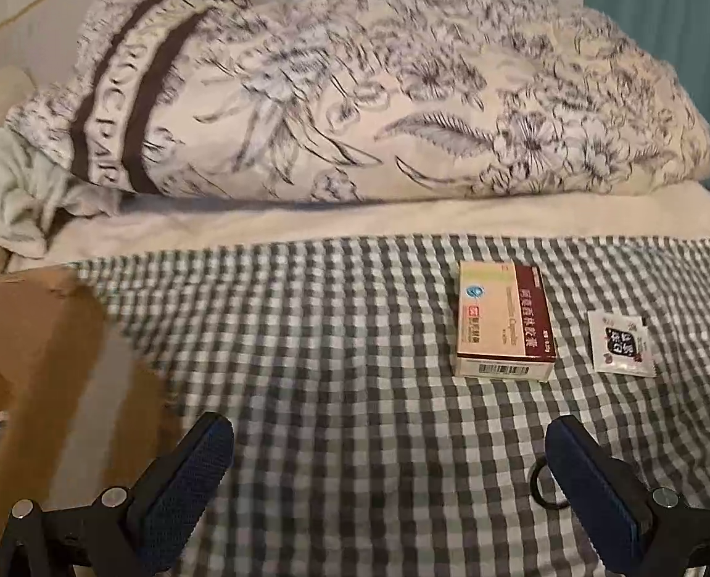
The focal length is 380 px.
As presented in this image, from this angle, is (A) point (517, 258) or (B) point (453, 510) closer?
(B) point (453, 510)

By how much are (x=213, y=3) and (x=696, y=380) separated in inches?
31.61

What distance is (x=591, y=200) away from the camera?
17.28 inches

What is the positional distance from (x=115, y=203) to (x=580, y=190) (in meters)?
0.679

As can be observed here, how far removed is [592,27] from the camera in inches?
19.08

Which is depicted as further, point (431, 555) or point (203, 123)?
point (203, 123)

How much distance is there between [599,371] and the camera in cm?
25.7

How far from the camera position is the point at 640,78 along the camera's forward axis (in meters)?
0.432

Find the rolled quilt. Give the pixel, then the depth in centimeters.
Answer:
(372, 90), 38.0 centimeters

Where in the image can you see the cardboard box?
[2,355]

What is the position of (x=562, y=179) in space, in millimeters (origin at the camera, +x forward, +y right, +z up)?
(418, 260, 142)

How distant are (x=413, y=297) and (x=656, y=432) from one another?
0.241 metres

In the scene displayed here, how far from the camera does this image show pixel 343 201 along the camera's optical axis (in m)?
0.426

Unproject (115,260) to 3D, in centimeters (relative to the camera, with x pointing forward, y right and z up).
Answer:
(39.1, -28.9, 3.7)

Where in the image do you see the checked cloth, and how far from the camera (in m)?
(342, 380), 0.279 m

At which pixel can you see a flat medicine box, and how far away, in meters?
(504,321), 0.268 meters

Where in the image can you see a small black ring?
(547, 488)

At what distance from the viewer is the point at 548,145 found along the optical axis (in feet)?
1.300

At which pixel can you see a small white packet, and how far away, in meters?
(621, 343), 0.269 meters

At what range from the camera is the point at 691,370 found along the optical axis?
24.0 centimetres

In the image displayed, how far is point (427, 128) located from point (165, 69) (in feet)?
1.033

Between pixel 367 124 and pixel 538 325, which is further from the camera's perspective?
pixel 367 124

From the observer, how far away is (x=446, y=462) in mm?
226
